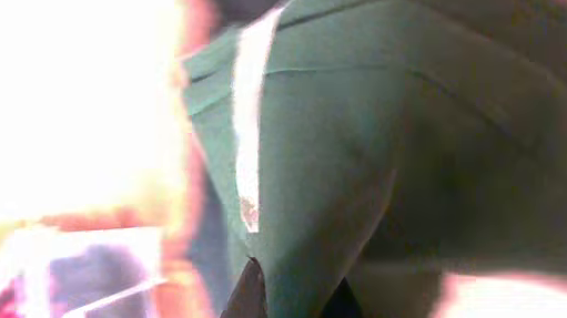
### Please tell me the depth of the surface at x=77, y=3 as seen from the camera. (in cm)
42.0 centimetres

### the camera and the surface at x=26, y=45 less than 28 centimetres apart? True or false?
False

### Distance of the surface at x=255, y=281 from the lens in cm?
7.7 centimetres

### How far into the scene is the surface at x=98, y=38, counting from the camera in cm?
45.0 centimetres

